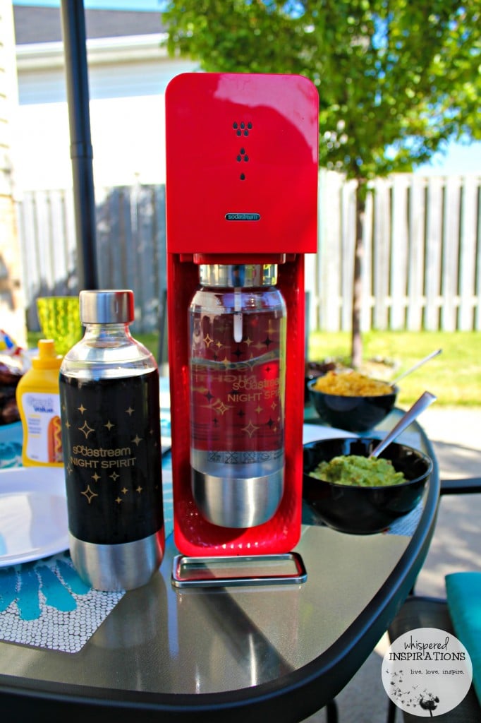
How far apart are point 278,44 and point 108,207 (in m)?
3.89

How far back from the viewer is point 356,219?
4203mm

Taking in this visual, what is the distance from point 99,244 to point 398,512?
650cm

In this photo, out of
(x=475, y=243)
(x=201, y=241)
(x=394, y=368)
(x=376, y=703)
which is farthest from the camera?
(x=475, y=243)

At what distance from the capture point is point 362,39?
351cm

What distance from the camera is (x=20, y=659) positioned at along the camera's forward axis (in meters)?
0.57

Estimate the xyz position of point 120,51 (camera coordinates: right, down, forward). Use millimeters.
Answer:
(-1895, -4913, 8977)

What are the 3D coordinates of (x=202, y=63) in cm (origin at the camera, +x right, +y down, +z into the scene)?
(-24, -193, 366)

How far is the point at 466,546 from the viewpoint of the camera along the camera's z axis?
235 cm

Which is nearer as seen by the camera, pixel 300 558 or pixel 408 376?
pixel 300 558

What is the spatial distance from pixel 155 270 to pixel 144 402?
20.2ft

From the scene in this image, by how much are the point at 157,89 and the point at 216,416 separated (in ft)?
32.9

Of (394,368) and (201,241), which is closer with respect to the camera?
(201,241)

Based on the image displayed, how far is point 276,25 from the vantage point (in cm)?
347

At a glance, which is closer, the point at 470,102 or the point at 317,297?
the point at 470,102

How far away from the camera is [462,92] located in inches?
147

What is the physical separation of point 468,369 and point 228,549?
4.61 meters

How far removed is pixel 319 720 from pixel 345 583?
101 centimetres

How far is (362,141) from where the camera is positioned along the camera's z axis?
139 inches

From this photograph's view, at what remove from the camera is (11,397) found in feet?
4.26

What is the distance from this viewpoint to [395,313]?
246 inches

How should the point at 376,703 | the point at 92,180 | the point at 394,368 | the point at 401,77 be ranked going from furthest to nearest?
the point at 394,368 → the point at 401,77 → the point at 376,703 → the point at 92,180

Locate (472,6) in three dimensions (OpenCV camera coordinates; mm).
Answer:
(1282, -1960, 3125)
